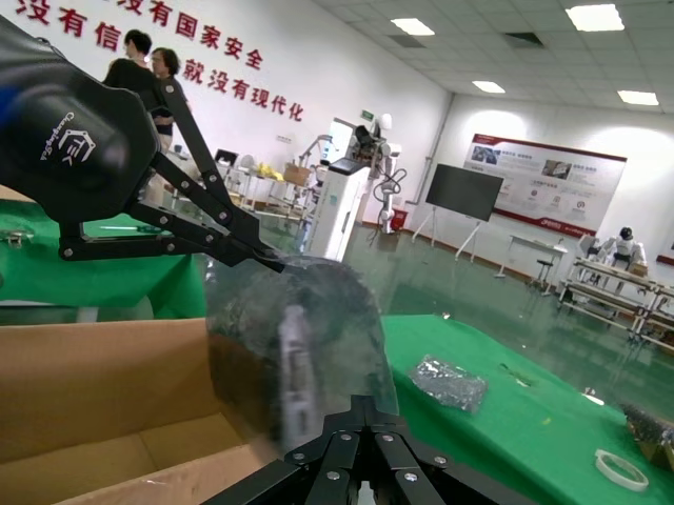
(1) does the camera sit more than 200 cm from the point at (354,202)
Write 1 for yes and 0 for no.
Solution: 1
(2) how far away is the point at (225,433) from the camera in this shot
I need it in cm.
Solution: Roughly 58.7 cm
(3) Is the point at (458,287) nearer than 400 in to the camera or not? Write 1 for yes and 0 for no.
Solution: 1
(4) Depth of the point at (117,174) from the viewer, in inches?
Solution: Roughly 8.5 in
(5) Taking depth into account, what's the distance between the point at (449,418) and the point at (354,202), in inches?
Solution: Roughly 97.0 in
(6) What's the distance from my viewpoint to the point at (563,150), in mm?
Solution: Roughly 6707 mm
